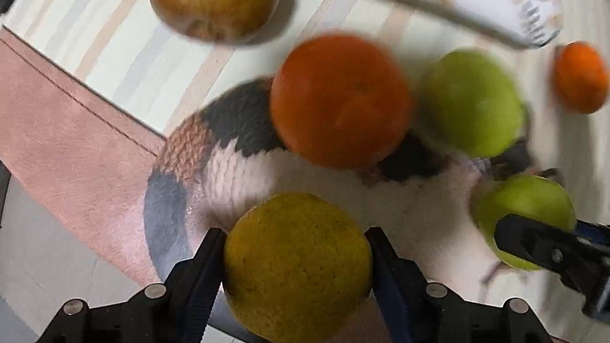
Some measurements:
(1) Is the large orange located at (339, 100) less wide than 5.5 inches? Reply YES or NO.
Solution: YES
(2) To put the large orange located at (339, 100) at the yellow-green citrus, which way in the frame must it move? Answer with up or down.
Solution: down
